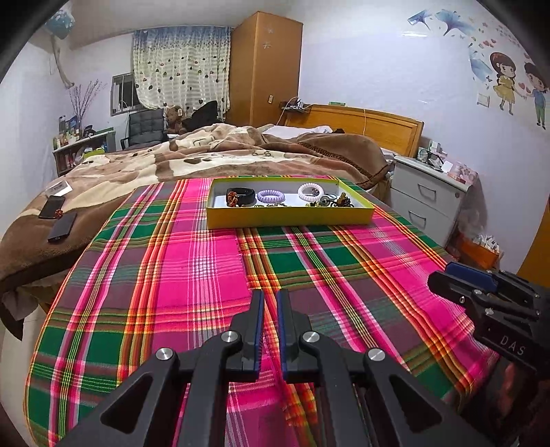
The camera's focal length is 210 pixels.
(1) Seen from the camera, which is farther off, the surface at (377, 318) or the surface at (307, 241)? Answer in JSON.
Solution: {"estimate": "surface at (307, 241)"}
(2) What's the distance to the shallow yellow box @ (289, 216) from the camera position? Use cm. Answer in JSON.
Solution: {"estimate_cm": 31.6}
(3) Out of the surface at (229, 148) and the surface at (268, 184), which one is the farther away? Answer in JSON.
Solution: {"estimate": "surface at (229, 148)"}
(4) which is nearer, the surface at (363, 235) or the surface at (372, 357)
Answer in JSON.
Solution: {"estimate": "surface at (372, 357)"}
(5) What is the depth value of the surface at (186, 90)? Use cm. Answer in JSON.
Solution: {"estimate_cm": 198.9}
